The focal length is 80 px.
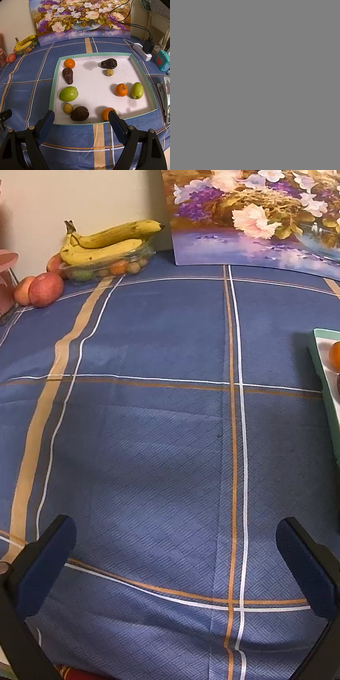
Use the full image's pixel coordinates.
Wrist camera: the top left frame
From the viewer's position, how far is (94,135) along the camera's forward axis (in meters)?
0.159

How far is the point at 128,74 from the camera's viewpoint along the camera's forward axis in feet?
0.813

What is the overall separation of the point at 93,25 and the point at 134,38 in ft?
0.985

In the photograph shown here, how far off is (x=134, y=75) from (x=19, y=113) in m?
0.424

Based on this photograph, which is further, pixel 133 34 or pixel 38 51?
pixel 133 34

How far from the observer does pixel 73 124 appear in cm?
16.0

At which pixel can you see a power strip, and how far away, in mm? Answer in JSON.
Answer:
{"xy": [142, 51], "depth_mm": 290}

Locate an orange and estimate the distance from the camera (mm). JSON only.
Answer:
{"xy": [105, 114], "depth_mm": 167}

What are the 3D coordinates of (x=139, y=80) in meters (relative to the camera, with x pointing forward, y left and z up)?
(0.231, -0.188, 0.017)

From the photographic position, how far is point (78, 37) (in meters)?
0.412

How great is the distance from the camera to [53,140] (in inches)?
6.02

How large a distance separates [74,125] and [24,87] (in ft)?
0.819

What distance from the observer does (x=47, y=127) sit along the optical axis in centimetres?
7.4

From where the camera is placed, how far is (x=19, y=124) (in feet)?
0.574

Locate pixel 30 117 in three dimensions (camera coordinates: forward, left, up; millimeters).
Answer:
(190, 169, -97)

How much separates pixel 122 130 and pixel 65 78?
205 mm

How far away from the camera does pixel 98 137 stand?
0.515 feet

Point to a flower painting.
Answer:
(81, 18)

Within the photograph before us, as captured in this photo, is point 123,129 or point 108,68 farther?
point 108,68

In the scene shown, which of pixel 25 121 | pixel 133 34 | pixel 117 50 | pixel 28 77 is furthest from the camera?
pixel 133 34
